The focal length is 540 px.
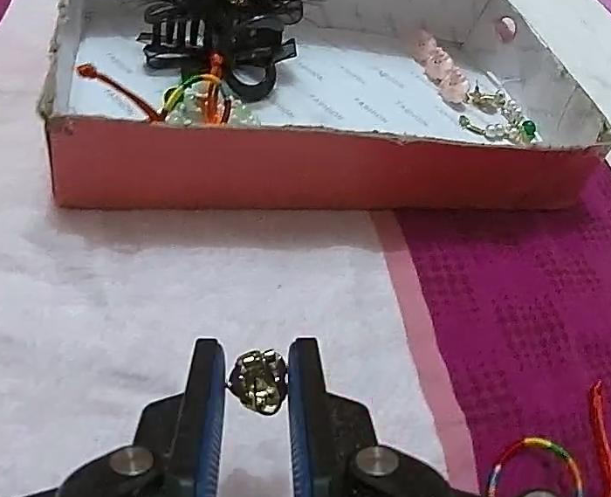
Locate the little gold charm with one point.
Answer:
[256,383]

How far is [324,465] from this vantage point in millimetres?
80

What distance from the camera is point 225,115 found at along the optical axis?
0.234 m

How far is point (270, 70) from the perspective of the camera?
0.264 m

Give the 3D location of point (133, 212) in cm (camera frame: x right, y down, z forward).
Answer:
(-6.7, -1.4, 20.1)

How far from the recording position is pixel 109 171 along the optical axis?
0.602ft

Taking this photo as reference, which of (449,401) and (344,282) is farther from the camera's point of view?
(344,282)

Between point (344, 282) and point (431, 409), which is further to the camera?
point (344, 282)

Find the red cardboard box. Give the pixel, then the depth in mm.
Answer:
[312, 182], 210 mm

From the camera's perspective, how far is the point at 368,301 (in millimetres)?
205

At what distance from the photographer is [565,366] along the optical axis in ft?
0.676

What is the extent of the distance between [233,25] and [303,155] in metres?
0.099

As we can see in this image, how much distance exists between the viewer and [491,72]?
35.0 centimetres

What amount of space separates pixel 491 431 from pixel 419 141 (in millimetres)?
112

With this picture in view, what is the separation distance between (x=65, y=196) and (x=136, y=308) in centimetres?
5.4

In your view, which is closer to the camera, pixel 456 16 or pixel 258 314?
pixel 258 314

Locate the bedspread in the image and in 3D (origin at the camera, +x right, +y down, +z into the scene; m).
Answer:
(52,316), at (-0.085, 0.024, 0.166)

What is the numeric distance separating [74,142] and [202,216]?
0.060 meters

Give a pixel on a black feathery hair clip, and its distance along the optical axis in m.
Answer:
(223, 23), 0.248 m

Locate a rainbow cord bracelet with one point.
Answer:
[532, 460]

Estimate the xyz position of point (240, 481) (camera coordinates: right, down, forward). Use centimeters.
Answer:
(-1.8, 7.1, 15.0)

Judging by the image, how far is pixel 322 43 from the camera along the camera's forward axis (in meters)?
0.318
